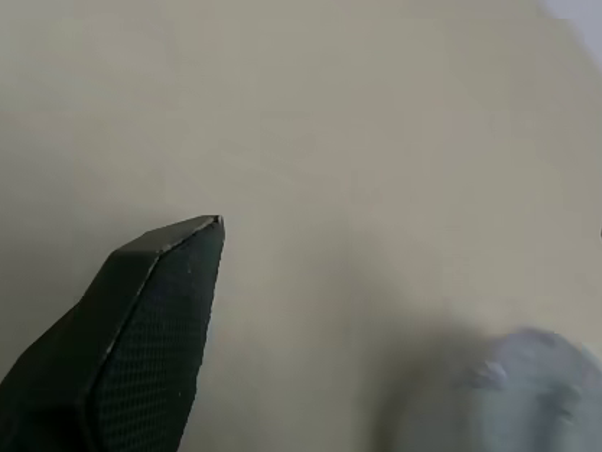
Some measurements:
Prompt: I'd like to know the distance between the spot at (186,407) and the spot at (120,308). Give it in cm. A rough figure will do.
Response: 3 centimetres

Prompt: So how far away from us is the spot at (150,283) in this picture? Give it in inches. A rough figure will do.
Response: 3 inches

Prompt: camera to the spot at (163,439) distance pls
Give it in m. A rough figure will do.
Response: 0.08 metres

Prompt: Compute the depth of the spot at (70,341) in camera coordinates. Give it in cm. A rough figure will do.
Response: 7 centimetres

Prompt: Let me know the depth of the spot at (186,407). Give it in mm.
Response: 88 millimetres

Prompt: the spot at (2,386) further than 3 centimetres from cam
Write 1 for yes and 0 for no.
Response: 1

